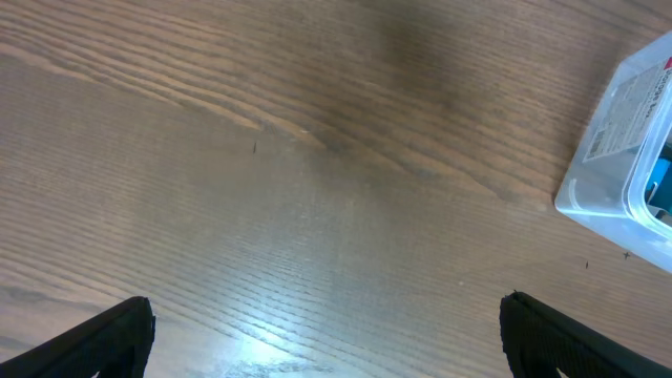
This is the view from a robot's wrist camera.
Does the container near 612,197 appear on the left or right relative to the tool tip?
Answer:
right
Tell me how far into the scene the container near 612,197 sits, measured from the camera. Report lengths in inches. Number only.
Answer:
9.3
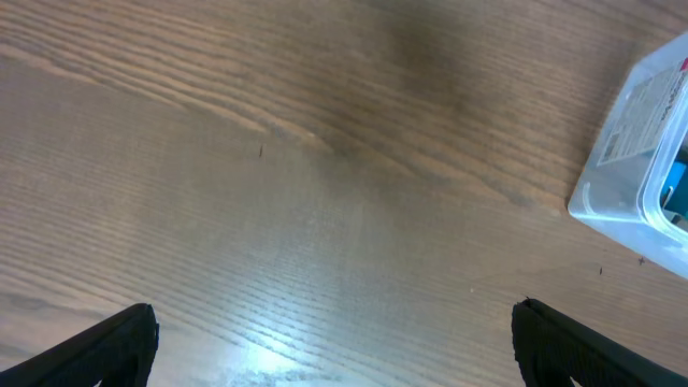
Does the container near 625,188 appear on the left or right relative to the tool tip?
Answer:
right
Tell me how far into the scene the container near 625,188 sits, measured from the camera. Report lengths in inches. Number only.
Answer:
9.6
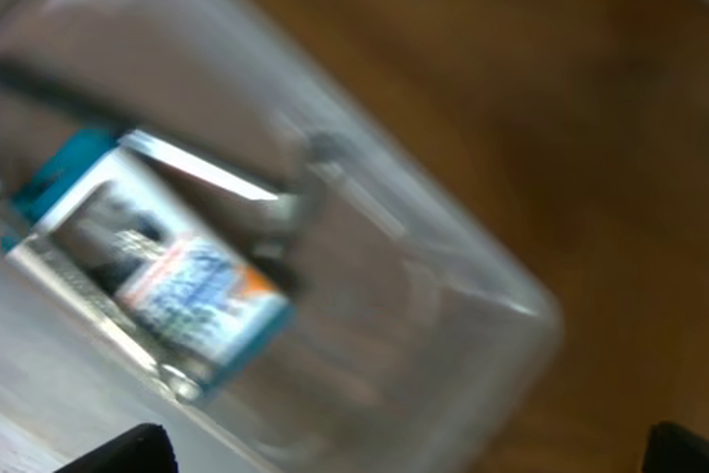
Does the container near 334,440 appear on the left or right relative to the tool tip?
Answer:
left
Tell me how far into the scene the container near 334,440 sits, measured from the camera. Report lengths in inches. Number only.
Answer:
13.0
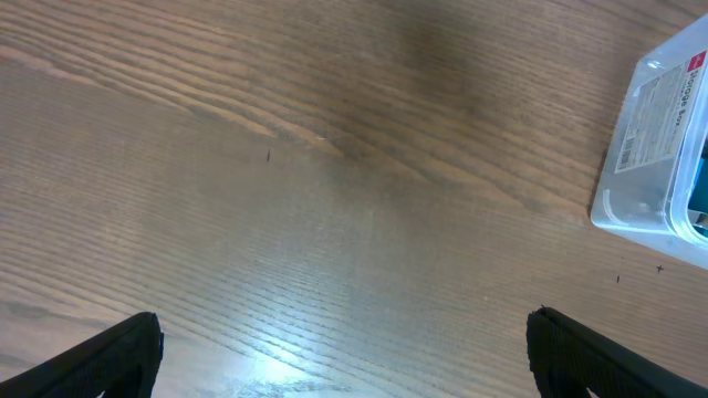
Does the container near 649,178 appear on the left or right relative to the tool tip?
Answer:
right
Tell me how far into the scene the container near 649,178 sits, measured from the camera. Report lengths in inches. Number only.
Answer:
9.6
